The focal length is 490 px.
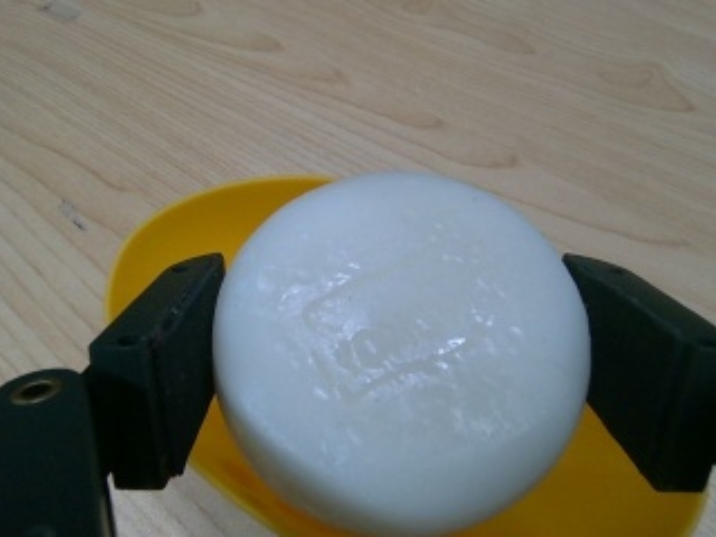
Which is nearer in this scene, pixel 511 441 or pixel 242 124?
pixel 511 441

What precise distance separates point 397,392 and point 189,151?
15.9cm

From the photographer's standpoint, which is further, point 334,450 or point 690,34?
point 690,34

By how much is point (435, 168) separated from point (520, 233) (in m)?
0.11

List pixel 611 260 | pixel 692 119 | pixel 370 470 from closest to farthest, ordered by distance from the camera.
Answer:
pixel 370 470 < pixel 611 260 < pixel 692 119

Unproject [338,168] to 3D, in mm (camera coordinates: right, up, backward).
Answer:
(-7, 38, -188)

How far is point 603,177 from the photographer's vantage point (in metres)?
0.18

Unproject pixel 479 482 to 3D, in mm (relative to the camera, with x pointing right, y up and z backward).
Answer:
(17, -29, -67)

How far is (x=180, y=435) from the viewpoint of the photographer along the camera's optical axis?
7.2 cm

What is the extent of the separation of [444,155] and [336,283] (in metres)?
0.13

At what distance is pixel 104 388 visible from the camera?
0.216 ft

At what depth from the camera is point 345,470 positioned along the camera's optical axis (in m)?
0.07

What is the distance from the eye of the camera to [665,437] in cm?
7.1

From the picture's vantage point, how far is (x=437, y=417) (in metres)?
0.07

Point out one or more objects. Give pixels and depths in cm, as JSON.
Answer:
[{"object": "flat yellow disc", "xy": [180, 240], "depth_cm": 11.8}]

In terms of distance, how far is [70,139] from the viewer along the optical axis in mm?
200

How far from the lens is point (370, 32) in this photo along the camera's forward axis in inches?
8.67

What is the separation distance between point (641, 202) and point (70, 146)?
0.22 meters
